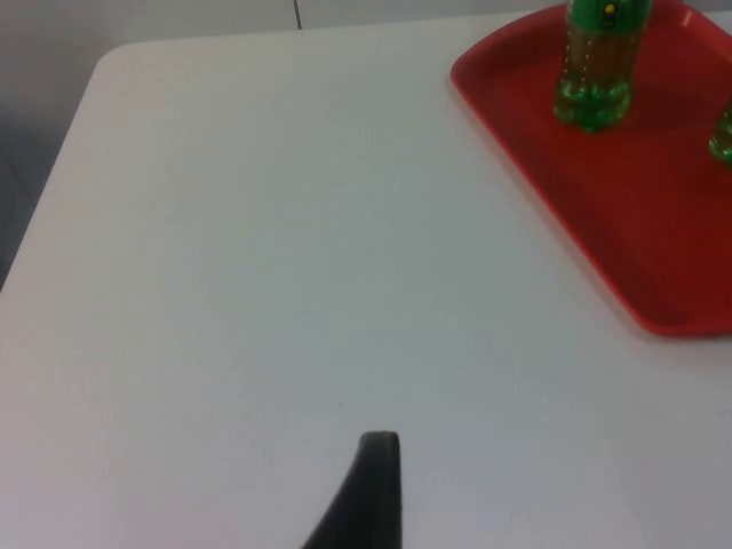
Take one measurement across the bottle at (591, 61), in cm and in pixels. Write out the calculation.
True size ≈ 5.3 cm
Edges: (564, 57), (631, 67)
Size in pixels = √((631 - 564)² + (67 - 57)²) = 68 px
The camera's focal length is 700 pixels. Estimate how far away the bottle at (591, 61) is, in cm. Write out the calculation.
Depth = focal length × true size / size in pixels = 700 × 5.3 / 68 = 54.6 cm
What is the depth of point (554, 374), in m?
0.45
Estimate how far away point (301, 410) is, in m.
0.45
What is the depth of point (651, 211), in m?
0.53
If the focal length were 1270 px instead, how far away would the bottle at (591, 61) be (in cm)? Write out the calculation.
Depth = focal length × true size / size in pixels = 1270 × 5.3 / 68 = 99.0 cm
